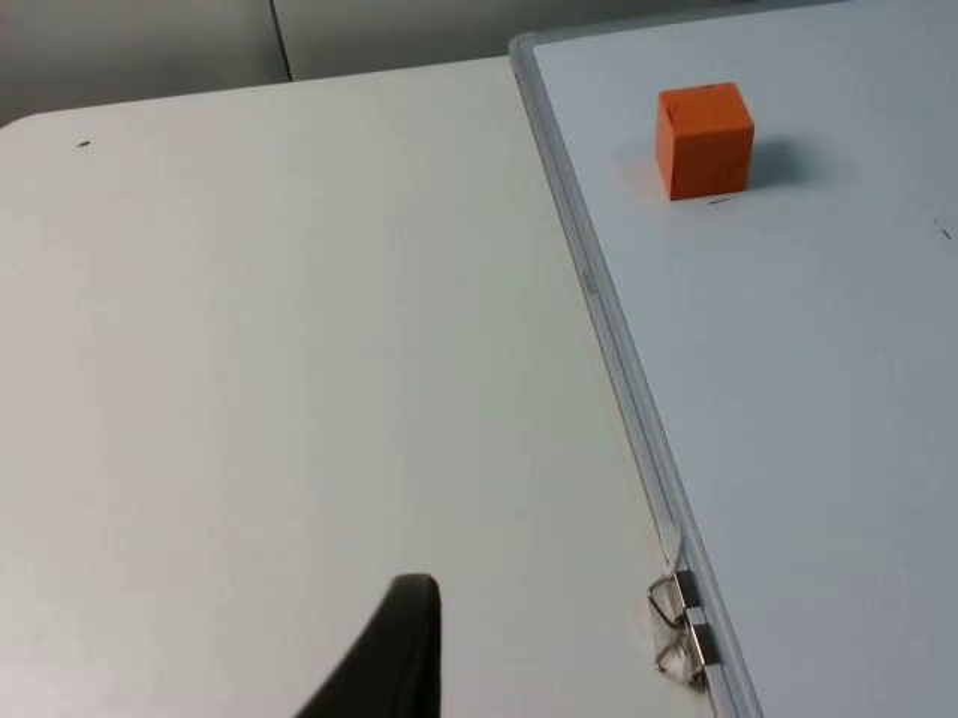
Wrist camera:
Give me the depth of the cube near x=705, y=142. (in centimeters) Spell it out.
fifty-seven centimetres
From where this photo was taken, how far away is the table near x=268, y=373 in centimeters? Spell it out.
fifty-four centimetres
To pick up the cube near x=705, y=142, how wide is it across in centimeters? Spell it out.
six centimetres
